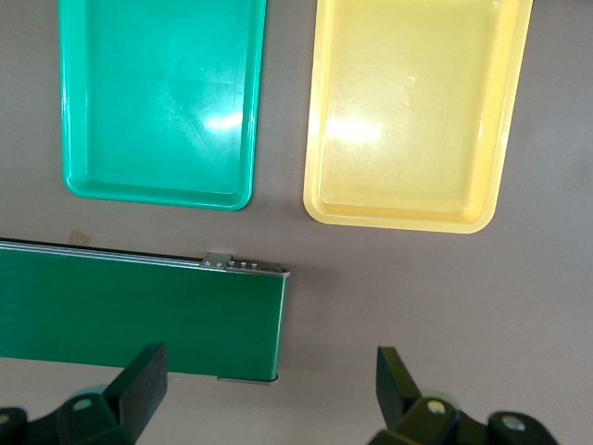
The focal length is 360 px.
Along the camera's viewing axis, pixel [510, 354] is 56.3 centimeters out.
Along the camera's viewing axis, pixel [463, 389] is 57.3 centimeters out.
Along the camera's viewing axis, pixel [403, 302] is 54.3 centimeters out.
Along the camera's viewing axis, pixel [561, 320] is 55.3 centimeters out.
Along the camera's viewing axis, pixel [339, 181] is 50.6 centimeters out.
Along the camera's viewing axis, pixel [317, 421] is 57.9 centimeters out.
